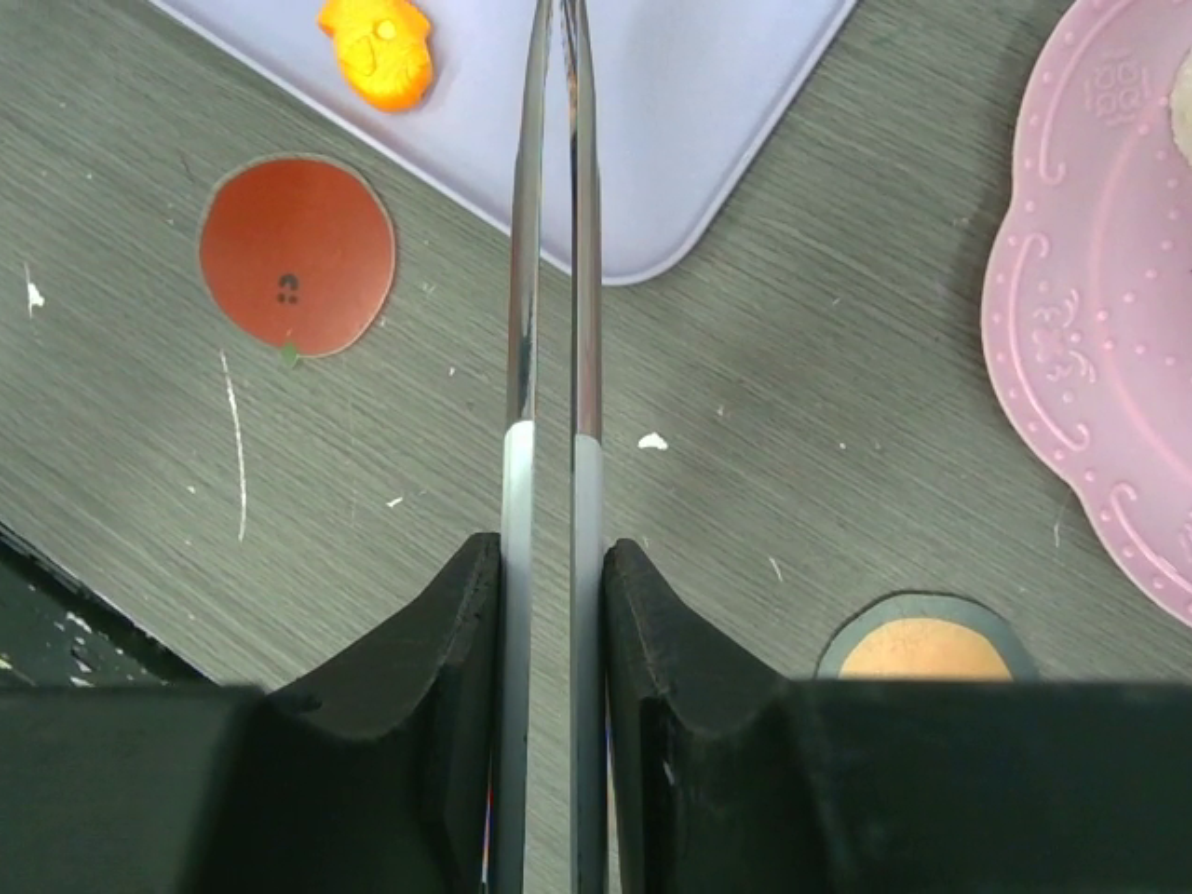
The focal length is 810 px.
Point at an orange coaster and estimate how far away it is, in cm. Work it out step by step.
Location: (298, 231)
Opposite edges: (256, 336), (340, 167)
Size in the image = √((340 - 256)² + (336 - 167)²) = 189 px
Physical size ≈ 7.6 cm
Depth = focal length · physical size / size in the image = 810 · 7.6 / 189 = 32.6 cm
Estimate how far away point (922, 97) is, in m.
0.273
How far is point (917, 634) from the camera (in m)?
0.287
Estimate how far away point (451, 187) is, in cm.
30.8
